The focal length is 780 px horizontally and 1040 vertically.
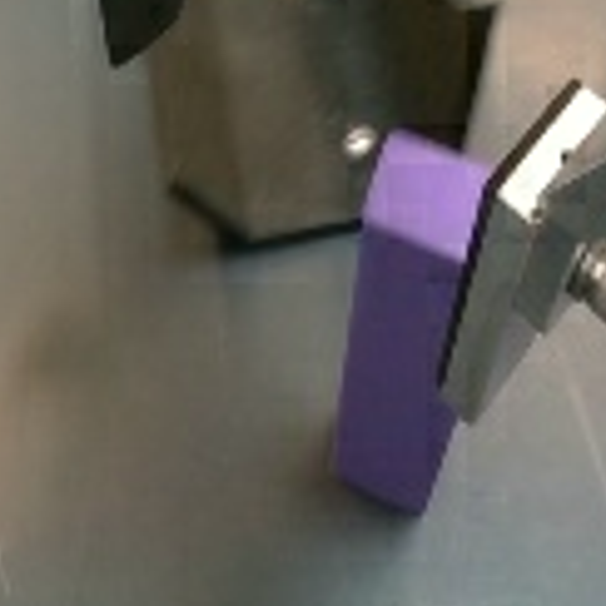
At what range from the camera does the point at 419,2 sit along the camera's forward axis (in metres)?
0.286

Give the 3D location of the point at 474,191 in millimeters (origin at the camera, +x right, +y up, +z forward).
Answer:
(37, 18, 172)

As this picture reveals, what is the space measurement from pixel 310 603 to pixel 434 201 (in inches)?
4.28

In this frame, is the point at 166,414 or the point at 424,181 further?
the point at 166,414

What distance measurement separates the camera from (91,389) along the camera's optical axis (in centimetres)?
26.1

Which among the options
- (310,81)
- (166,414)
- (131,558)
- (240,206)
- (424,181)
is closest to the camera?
(424,181)

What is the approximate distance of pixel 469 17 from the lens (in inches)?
9.61

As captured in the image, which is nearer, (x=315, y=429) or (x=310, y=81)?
(x=315, y=429)

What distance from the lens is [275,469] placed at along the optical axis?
251 mm

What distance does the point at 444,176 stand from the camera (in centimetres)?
17.4

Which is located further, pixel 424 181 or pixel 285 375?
pixel 285 375

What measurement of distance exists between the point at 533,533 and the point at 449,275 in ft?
0.347

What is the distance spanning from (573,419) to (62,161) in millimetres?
202

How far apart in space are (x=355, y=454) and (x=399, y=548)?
0.028 m

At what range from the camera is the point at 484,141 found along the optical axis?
0.315 metres

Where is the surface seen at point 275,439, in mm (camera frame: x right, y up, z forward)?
(-9, -34, 256)

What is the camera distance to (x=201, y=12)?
12.65 inches

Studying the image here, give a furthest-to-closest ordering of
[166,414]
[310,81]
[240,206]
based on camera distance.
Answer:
[310,81] > [240,206] > [166,414]

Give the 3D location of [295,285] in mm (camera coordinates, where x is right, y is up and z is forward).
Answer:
(-3, 5, 282)

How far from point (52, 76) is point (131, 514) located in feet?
0.504

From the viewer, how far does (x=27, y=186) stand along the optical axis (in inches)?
11.65

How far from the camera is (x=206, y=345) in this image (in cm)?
27.0

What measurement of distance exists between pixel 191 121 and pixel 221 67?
0.147 ft
